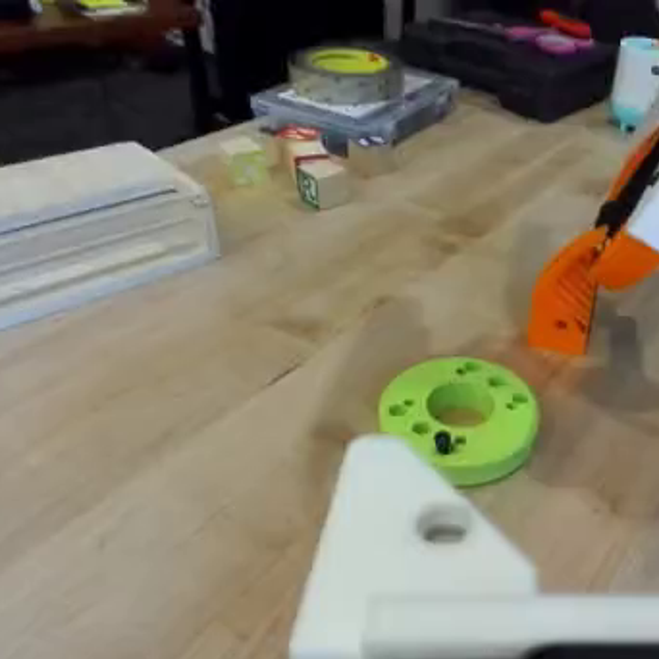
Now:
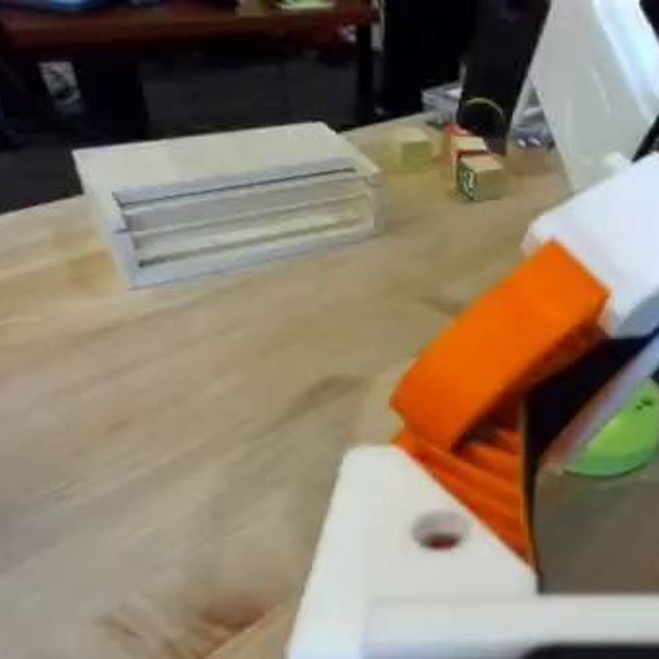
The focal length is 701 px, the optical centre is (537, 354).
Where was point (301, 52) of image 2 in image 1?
[124, 62]
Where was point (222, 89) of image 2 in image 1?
[37, 109]
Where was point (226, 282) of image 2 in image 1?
[39, 333]
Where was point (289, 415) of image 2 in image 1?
[129, 474]
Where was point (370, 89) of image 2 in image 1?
[207, 96]
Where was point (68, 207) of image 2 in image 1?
out of view
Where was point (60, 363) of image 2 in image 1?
out of view
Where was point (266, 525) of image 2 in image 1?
[111, 605]
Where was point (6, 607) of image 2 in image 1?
out of view
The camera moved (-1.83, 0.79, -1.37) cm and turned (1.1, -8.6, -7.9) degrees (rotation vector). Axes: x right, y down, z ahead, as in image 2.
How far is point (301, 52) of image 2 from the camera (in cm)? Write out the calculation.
Same point in image 1: (124, 62)
Lens distortion: small
Corrected for the turn = (124, 62) rotated by (-1.1, 8.6, 7.9) degrees = (296, 54)
Shift in x = 296 - 301 = -5 px, too small to triangulate
Estimated depth ≈ 353.7 cm
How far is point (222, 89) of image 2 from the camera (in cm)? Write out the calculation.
Same point in image 1: (37, 109)
Lens distortion: small
Corrected for the turn = (37, 109) rotated by (-1.1, 8.6, 7.9) degrees = (217, 90)
Shift in x = 217 - 222 = -5 px, too small to triangulate
Estimated depth ≈ 309.5 cm
